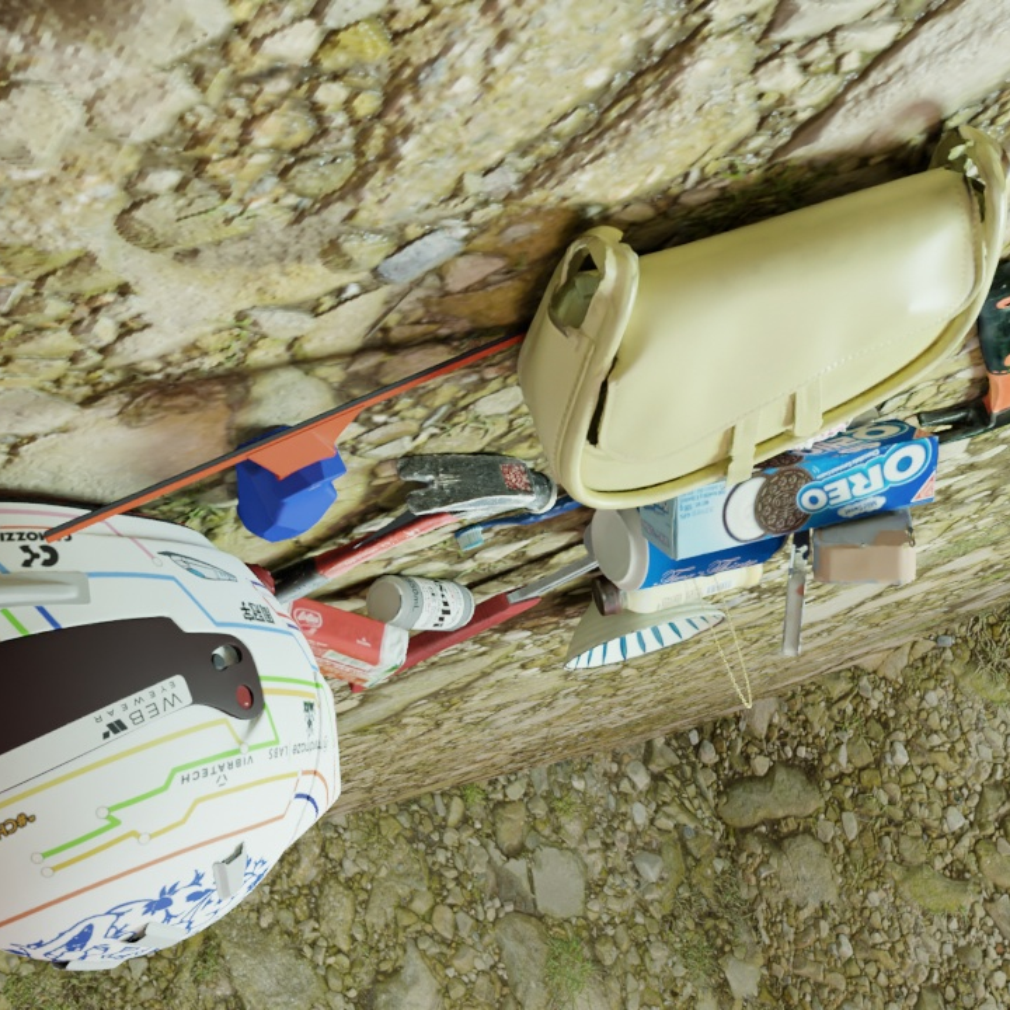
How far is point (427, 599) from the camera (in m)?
1.048
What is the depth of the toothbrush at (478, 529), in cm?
96.2
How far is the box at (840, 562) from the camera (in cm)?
102.3
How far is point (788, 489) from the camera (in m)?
0.919
